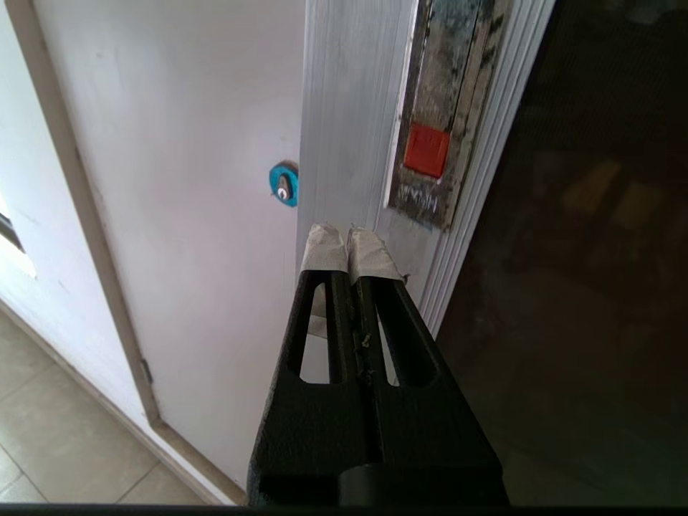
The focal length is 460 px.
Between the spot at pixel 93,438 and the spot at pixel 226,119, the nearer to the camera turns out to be the spot at pixel 226,119.
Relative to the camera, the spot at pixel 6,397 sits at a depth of 146.5 cm.
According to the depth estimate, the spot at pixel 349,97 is 19.1 cm from the camera.
